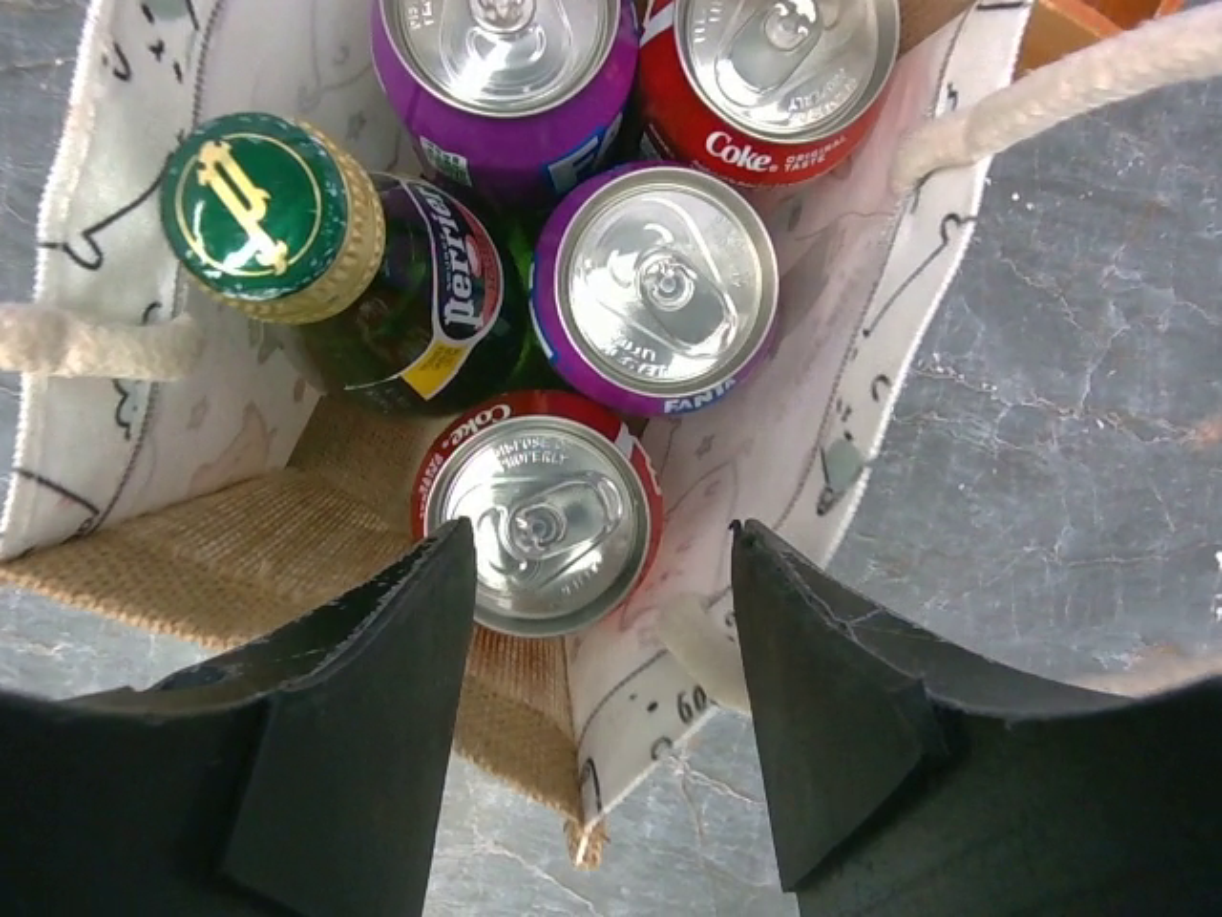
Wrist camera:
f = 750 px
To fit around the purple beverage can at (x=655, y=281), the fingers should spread 59 millimeters.
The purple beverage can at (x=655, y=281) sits 175 millimeters from the camera.
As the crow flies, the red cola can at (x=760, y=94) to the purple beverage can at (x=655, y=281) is 50 millimeters.
